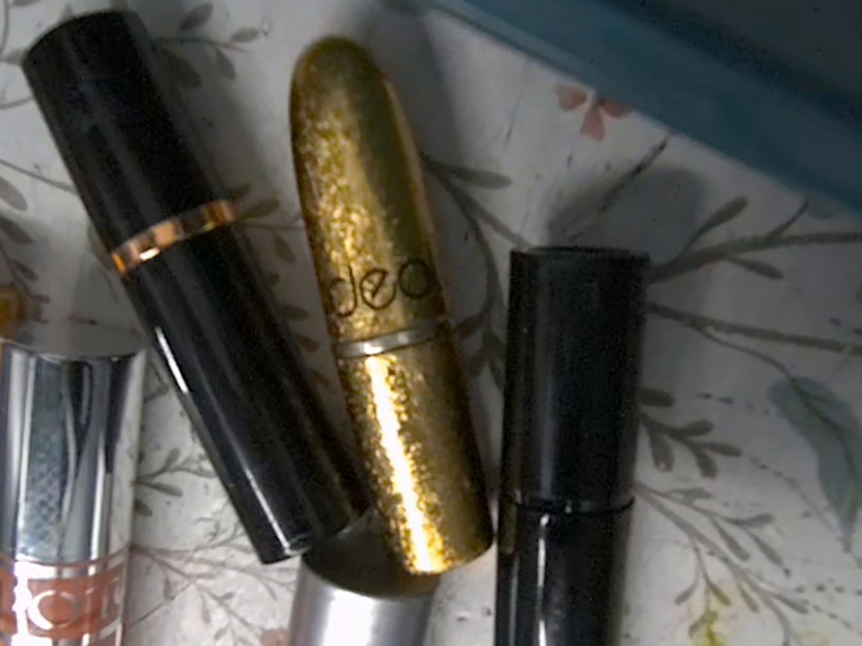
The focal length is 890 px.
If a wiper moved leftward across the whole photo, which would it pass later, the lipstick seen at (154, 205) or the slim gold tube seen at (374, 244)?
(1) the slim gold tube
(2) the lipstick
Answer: (2) the lipstick
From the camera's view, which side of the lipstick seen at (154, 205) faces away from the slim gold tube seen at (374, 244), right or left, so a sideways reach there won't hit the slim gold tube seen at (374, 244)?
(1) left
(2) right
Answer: (1) left
